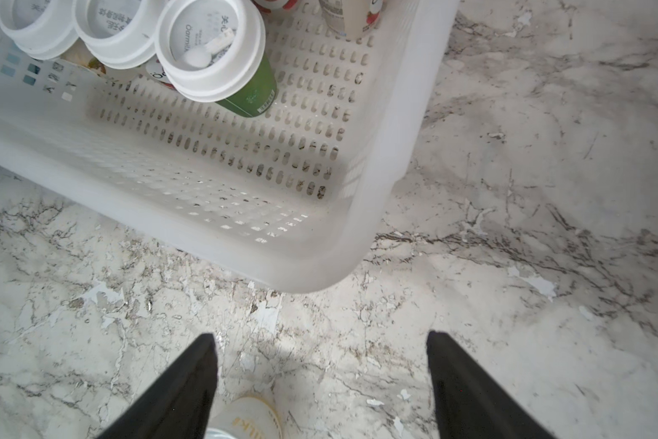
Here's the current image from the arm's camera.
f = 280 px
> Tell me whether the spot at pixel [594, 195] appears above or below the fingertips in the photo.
In the photo, the spot at pixel [594, 195] is above the fingertips.
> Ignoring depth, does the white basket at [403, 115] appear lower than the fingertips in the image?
No.
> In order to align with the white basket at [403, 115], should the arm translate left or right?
Right, judging by the image.
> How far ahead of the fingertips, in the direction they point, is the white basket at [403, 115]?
About 0.066m, forward only.
